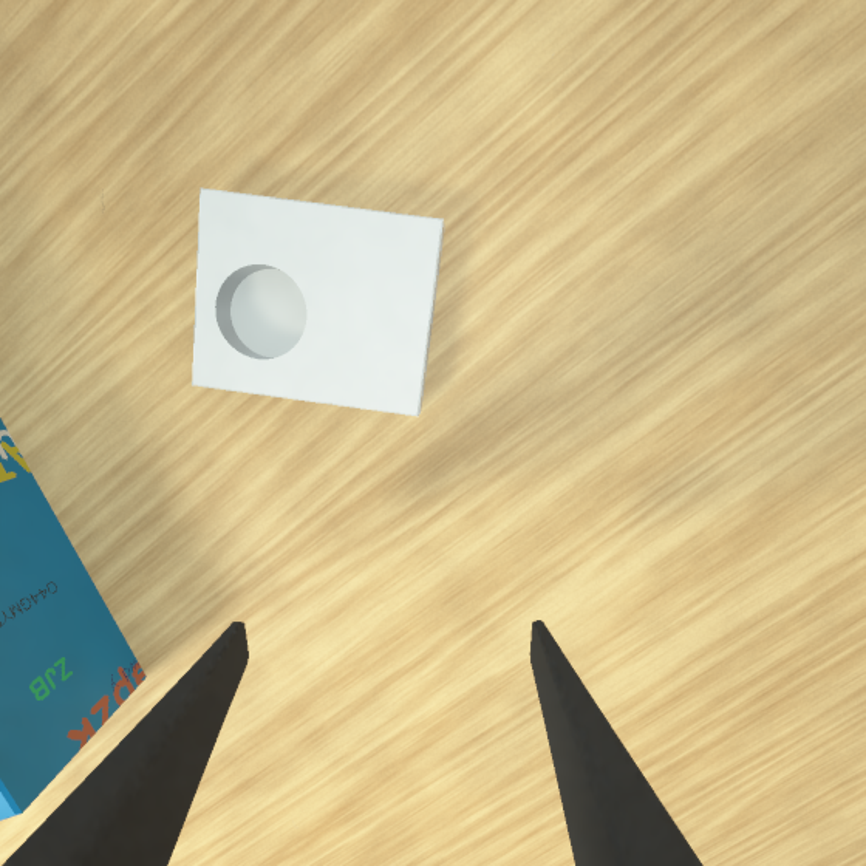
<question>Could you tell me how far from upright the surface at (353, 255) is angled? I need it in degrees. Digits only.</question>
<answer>90</answer>
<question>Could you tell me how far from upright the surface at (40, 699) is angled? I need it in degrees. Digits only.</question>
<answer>0</answer>
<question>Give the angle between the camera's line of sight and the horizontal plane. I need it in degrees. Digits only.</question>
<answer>79</answer>
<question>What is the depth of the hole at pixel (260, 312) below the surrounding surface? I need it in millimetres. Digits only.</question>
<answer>9</answer>
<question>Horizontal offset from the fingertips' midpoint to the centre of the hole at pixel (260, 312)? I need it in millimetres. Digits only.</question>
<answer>86</answer>
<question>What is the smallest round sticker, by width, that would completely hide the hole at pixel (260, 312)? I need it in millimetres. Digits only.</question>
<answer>25</answer>
